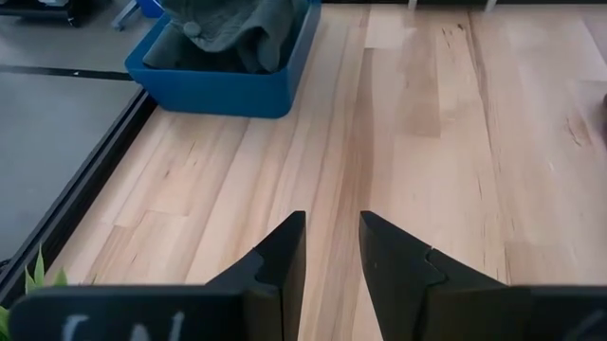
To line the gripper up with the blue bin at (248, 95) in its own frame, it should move 7.3 cm to the left and 2.2 cm up.
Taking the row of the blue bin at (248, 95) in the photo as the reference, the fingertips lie below it.
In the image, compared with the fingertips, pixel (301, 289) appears lower.
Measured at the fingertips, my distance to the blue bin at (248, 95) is 25.4 cm.
